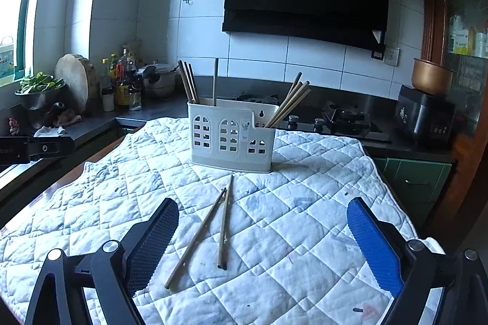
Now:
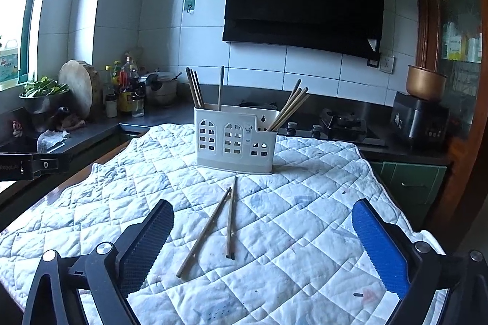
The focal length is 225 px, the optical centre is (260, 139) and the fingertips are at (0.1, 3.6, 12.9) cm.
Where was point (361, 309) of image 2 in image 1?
out of view
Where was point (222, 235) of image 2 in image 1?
[214, 242]
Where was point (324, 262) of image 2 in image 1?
[323, 273]
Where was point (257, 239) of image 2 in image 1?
[252, 247]
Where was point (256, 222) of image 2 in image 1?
[252, 227]
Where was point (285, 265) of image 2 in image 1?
[281, 276]
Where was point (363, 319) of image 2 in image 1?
out of view
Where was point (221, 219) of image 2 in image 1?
[214, 223]
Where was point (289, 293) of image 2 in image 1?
[284, 308]
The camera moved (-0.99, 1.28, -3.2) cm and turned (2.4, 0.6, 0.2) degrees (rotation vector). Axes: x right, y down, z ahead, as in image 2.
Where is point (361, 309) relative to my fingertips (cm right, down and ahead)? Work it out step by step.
Match in image 1: out of view, so can't triangulate
Depth by eye ≈ 19.9 cm
Right of the camera ≈ 12.5 cm
Down from the camera ≈ 21.2 cm
Offset = (right, down, depth) - fingertips = (12.5, 21.2, 19.9) - (0.1, 3.6, 12.9) = (12.4, 17.6, 7.0) cm
Between the fingers? no
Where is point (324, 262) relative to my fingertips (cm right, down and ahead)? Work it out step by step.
Match in image 1: (323, 273)
Lens distortion: too large to triangulate
Depth by eye ≈ 28.2 cm
Right of the camera ≈ 9.3 cm
Down from the camera ≈ 18.0 cm
Offset = (right, down, depth) - fingertips = (9.3, 18.0, 28.2) - (0.1, 3.6, 12.9) = (9.2, 14.4, 15.3) cm
Between the fingers? no
